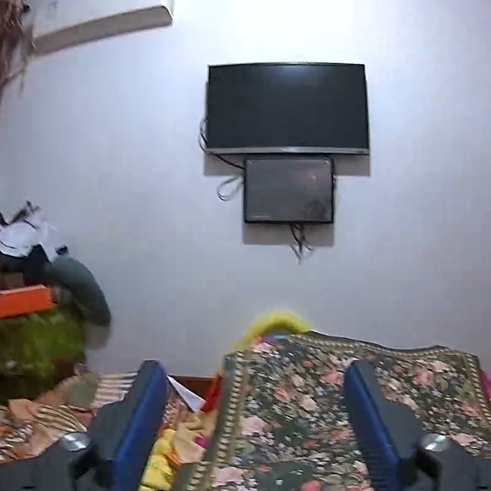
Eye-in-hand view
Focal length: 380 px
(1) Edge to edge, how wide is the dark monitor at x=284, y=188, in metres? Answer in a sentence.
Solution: For the dark monitor at x=284, y=188, the width is 0.386 metres.
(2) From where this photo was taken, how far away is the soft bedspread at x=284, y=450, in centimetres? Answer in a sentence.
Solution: In this image, the depth of the soft bedspread at x=284, y=450 is roughly 69.6 centimetres.
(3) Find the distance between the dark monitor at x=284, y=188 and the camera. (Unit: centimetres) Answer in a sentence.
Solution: The camera is separated from the dark monitor at x=284, y=188 by 160.0 centimetres.
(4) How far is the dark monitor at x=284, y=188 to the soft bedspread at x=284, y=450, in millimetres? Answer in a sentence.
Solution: A straight line from the dark monitor at x=284, y=188 to the soft bedspread at x=284, y=450 would be 1154 millimetres long.
